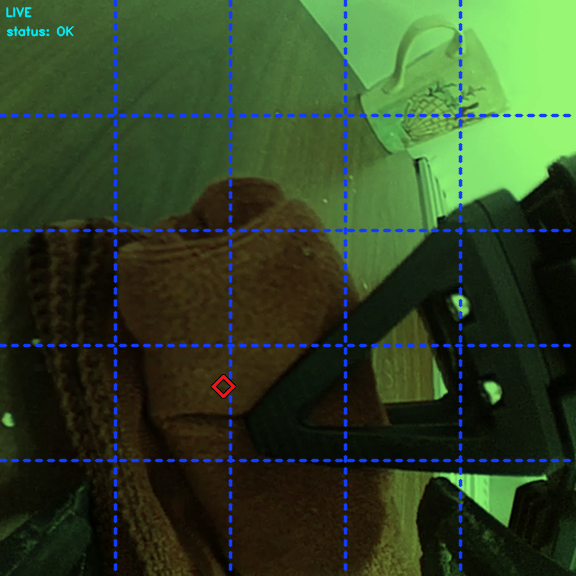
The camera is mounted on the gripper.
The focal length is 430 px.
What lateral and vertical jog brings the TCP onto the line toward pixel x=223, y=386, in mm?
10 millimetres left, then 25 millimetres up
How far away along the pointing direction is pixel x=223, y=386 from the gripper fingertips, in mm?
16 millimetres
